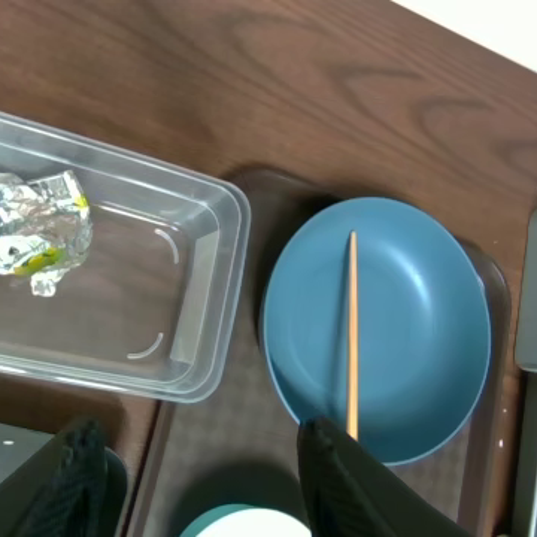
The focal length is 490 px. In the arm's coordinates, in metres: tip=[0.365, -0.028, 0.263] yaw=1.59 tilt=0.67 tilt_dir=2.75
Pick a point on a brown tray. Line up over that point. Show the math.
Brown tray: pixel (221, 455)
Where the gripper would land: (95, 376)
Error right in the image: about 0.105 m
Error up in the image: about -0.065 m
Image right, in the arm's axes = (cos(yaw), sin(yaw)) = (cos(1.59), sin(1.59)) = (-0.019, 1.000)
Image up, in the arm's axes = (-sin(yaw), cos(yaw)) = (-1.000, -0.019)
Move = error right * image right + error up * image up = 0.105 * (-0.019, 1.000) + (-0.065) * (-1.000, -0.019) = (0.063, 0.106) m
New position = tip + move = (0.365, -0.028) + (0.063, 0.106) = (0.428, 0.078) m
Distance to move = sqrt(0.063^2 + 0.106^2) = 0.123 m
Lined up before the move (within 0.02 m)? 0.123 >= 0.02, so no
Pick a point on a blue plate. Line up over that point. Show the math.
Blue plate: pixel (424, 312)
Where the gripper would land: (95, 376)
Error right in the image: about 0.286 m
Error up in the image: about 0.048 m
Image right, in the arm's axes = (cos(yaw), sin(yaw)) = (cos(1.59), sin(1.59)) = (-0.019, 1.000)
Image up, in the arm's axes = (-sin(yaw), cos(yaw)) = (-1.000, -0.019)
Move = error right * image right + error up * image up = 0.286 * (-0.019, 1.000) + 0.048 * (-1.000, -0.019) = (-0.053, 0.285) m
New position = tip + move = (0.365, -0.028) + (-0.053, 0.285) = (0.312, 0.257) m
Distance to move = sqrt((-0.053)^2 + 0.285^2) = 0.290 m
Lined up before the move (within 0.02 m)? 0.290 >= 0.02, so no
